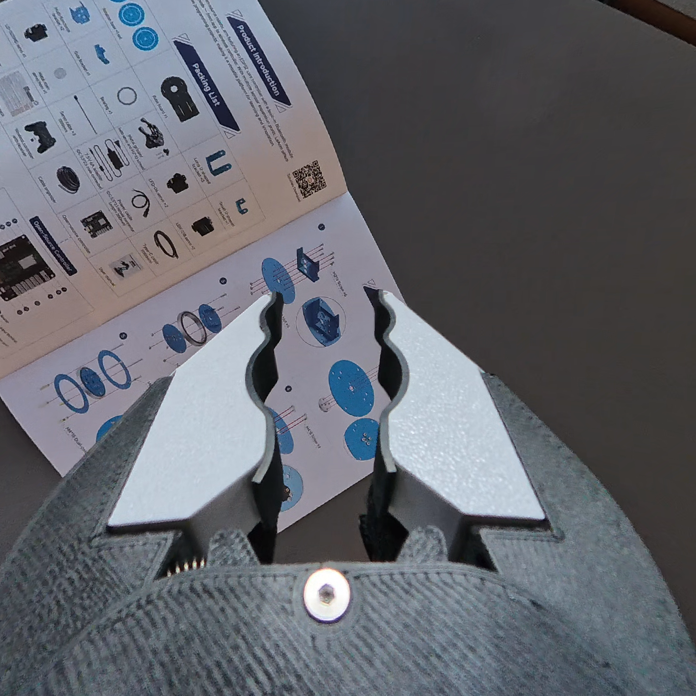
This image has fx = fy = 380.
Q1. Measure how far the leaflet located at x=114, y=148 and the point at x=244, y=399 are from each other. In cm, please. Roughly is fine. Format: JSON
A1. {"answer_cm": 24}

Q2. When you look at this photo, can you tell me which of the two, the point at x=244, y=399 or the leaflet located at x=114, y=148, is positioned farther away from the camera that took it? Format: JSON
A2. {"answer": "leaflet located at x=114, y=148"}

Q3. Which is closer to the camera if you compare the point at x=451, y=1 and the table located at x=569, y=217? Format: JSON
A3. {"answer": "point at x=451, y=1"}

Q4. Please compute the straight-line distance between the point at x=422, y=111 and the table located at x=569, y=217. In cm, please. Roughly is fine. Format: JSON
A4. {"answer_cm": 16}

